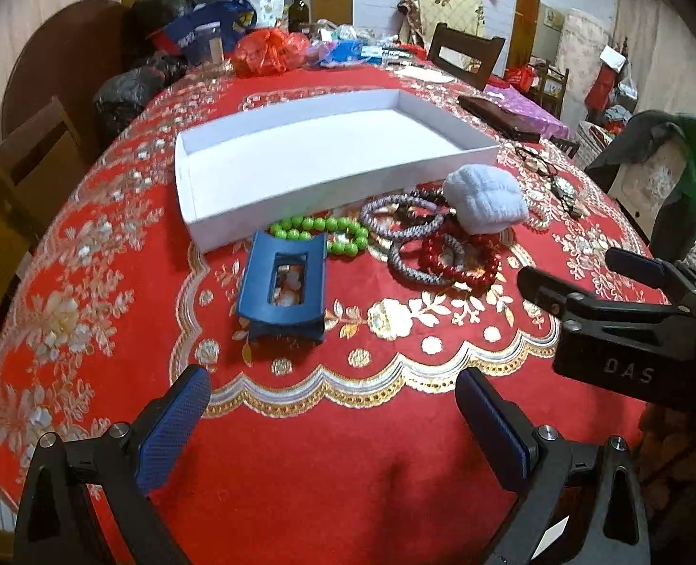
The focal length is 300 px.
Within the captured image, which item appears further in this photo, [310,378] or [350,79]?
[350,79]

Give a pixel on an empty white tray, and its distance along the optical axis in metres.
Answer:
(260, 219), 0.214 metres

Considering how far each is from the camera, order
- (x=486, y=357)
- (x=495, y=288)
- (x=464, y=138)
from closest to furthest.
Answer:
1. (x=486, y=357)
2. (x=495, y=288)
3. (x=464, y=138)

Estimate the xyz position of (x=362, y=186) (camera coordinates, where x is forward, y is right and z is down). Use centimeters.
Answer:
(24.0, 1.3, -8.1)

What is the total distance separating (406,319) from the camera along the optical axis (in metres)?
0.183

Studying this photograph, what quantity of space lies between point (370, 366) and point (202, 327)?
0.109 meters

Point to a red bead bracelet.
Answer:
(461,262)

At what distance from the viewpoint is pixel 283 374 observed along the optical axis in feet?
0.520

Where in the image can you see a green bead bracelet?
(322, 225)

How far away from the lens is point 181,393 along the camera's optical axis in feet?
0.290

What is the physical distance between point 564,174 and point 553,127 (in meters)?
2.058

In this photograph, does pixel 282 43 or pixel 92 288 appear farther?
pixel 282 43

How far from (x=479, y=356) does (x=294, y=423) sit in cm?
11.8

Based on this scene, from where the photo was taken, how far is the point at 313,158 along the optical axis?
0.967 ft

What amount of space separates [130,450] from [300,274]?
6.21 inches

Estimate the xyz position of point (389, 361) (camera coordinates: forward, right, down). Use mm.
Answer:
(166, 24, 45)

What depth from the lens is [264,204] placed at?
0.673ft

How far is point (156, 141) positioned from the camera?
14.33 inches

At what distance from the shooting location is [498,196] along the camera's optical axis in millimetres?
194

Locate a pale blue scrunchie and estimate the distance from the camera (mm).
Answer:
(485, 199), 190 mm

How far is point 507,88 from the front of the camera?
2073 millimetres
